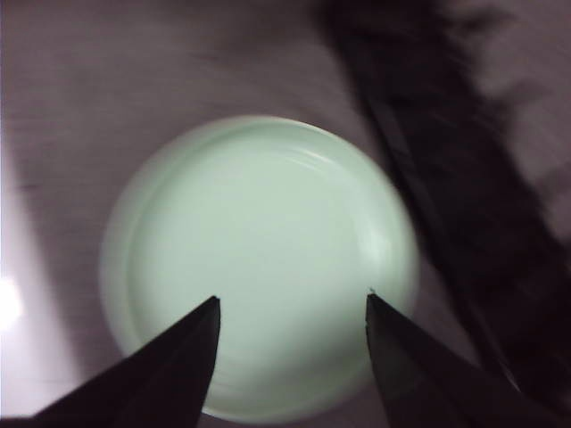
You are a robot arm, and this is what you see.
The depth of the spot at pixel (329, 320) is 30 cm.
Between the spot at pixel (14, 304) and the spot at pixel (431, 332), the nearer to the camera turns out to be the spot at pixel (14, 304).
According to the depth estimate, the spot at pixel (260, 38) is 34 cm from the camera.
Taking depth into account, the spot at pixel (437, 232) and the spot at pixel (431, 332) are 8 cm apart.
